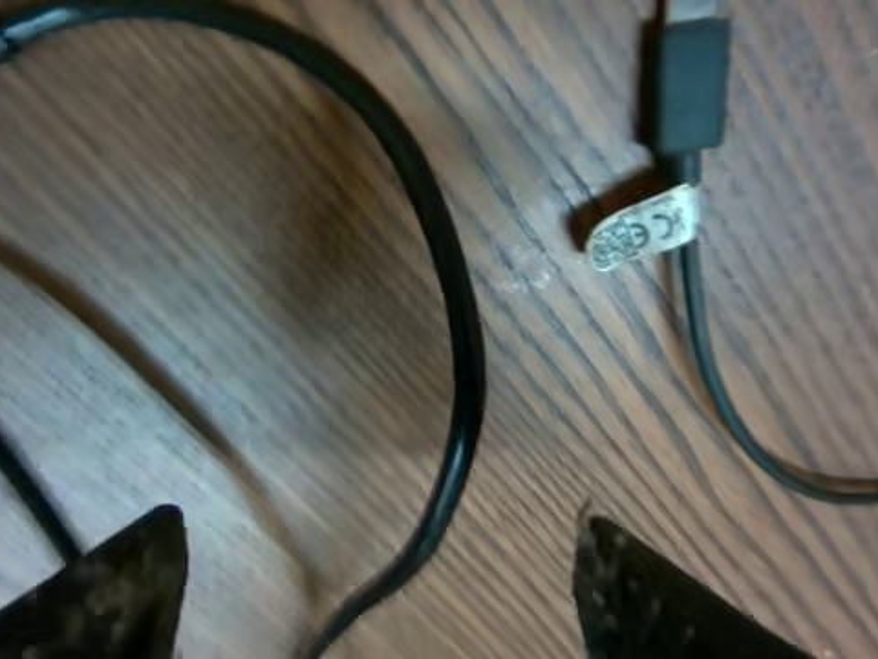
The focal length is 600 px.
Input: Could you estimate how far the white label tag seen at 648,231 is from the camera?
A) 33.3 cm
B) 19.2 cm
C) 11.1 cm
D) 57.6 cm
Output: C
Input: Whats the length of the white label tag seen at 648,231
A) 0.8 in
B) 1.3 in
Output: A
